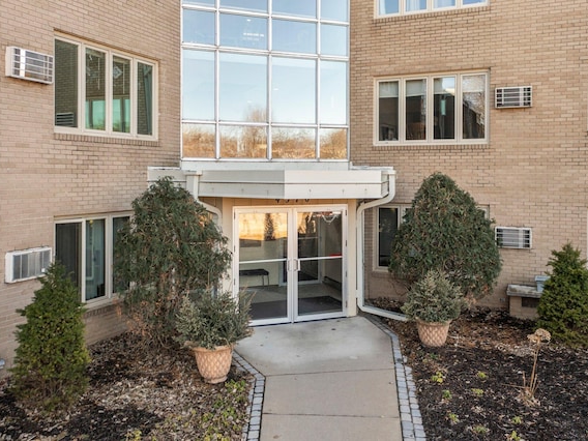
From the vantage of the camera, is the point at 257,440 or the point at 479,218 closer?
the point at 257,440

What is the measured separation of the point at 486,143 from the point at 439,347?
4.75 metres

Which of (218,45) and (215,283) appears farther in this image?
(218,45)

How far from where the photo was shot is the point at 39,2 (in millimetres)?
7110

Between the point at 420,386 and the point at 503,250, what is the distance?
491cm

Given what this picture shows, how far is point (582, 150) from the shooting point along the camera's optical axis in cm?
944

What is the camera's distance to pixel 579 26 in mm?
9368

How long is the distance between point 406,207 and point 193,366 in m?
6.08

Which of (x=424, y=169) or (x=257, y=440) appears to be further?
(x=424, y=169)

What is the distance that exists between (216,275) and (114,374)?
1992 mm

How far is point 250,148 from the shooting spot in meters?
9.80

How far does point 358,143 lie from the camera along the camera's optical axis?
11.1 metres

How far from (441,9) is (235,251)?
6.89 metres

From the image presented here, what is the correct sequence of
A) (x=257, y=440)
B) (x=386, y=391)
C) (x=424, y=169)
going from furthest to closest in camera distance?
(x=424, y=169) → (x=386, y=391) → (x=257, y=440)

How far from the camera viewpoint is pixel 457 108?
10526 mm

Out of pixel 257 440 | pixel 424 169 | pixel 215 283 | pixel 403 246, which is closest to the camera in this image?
pixel 257 440

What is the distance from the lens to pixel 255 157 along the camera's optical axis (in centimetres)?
983

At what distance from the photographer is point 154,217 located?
7.18 metres

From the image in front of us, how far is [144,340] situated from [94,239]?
83.0 inches

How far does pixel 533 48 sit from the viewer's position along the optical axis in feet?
32.0

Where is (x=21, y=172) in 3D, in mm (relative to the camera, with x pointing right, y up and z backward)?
(-3889, 687, -6962)

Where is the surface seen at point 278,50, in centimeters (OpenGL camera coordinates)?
(-31, 349, -988)

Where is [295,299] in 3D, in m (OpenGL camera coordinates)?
(0.03, -1.56, -9.46)
